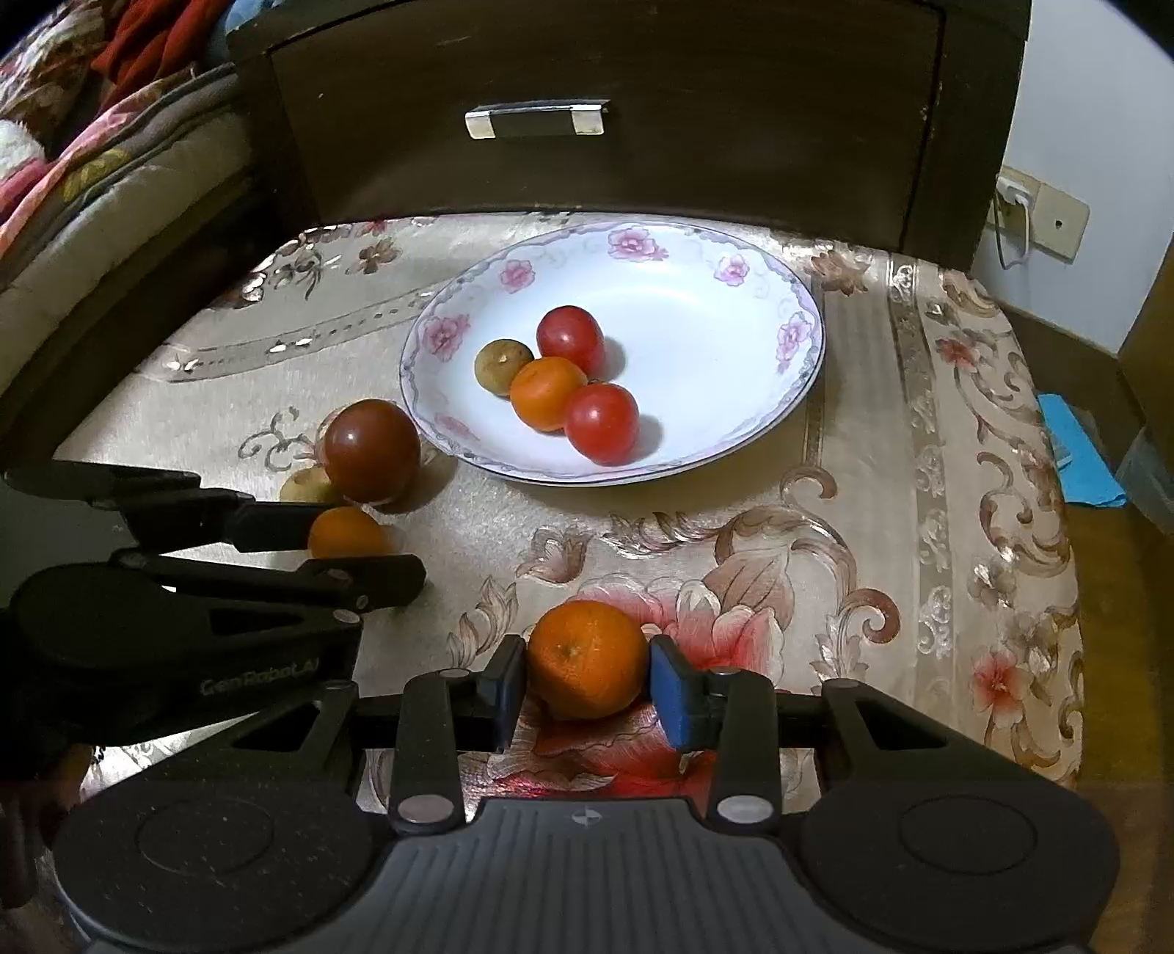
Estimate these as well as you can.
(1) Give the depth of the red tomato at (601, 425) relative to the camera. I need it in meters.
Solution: It's roughly 0.187 meters from the lens.
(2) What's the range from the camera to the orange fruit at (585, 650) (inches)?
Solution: Roughly 5.0 inches from the viewpoint.
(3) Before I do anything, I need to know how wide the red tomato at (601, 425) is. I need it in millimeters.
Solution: Close to 26 millimeters.
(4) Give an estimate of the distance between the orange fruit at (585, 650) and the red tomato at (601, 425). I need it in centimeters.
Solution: The distance is about 8.7 centimeters.
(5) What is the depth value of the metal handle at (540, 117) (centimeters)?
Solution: 25.1 centimeters.
